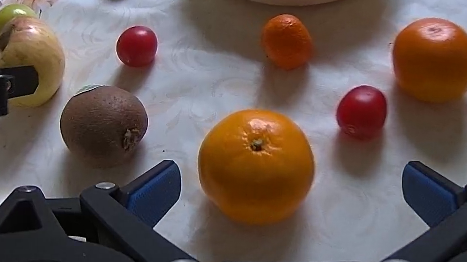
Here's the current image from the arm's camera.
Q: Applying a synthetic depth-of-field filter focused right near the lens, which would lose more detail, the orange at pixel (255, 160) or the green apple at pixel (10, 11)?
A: The green apple.
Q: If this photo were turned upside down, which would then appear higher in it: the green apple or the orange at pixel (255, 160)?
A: The orange.
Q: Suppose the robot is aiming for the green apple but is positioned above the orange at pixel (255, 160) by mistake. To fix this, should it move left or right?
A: Left.
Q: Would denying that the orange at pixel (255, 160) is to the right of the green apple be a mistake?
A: Yes.
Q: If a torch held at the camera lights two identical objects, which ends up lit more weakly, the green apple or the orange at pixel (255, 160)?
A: The green apple.
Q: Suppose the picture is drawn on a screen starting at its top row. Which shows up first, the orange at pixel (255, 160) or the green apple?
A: The green apple.
